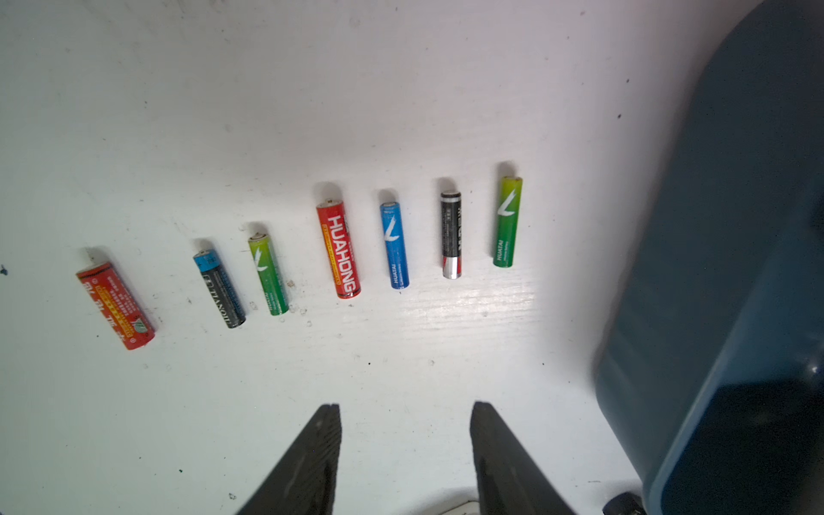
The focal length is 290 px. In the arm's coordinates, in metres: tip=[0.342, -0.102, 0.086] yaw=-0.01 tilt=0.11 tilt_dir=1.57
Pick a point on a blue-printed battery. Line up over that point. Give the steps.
Blue-printed battery: pixel (390, 210)
Where the gripper would land: (409, 297)
Offset right in the image ≈ -0.008 m
Offset up in the image ≈ 0.050 m
Image right, in the arm's axes = (cos(yaw), sin(yaw)) = (cos(-0.01), sin(-0.01)) = (1.000, -0.010)
Image up, in the arm's axes = (-sin(yaw), cos(yaw)) = (0.010, 1.000)
Move = offset right × image right + offset up × image up = -0.008 × (1.000, -0.010) + 0.050 × (0.010, 1.000) = (-0.007, 0.050) m
New position = tip + move = (0.342, -0.102) + (-0.007, 0.050) = (0.335, -0.052) m
Distance to move = √((-0.007)² + 0.050²) = 0.050 m
Lined up already (within 0.02 m)? 0.050 ≥ 0.02, so no
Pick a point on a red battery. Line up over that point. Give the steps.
Red battery: pixel (101, 281)
Where the gripper would land: (409, 297)
Offset right in the image ≈ -0.163 m
Offset up in the image ≈ 0.014 m
Image right, in the arm's axes = (cos(yaw), sin(yaw)) = (cos(-0.01), sin(-0.01)) = (1.000, -0.010)
Image up, in the arm's axes = (-sin(yaw), cos(yaw)) = (0.010, 1.000)
Move = offset right × image right + offset up × image up = -0.163 × (1.000, -0.010) + 0.014 × (0.010, 1.000) = (-0.163, 0.016) m
New position = tip + move = (0.342, -0.102) + (-0.163, 0.016) = (0.179, -0.086) m
Distance to move = √((-0.163)² + 0.016²) = 0.164 m
Lined up already (within 0.02 m)? 0.164 ≥ 0.02, so no
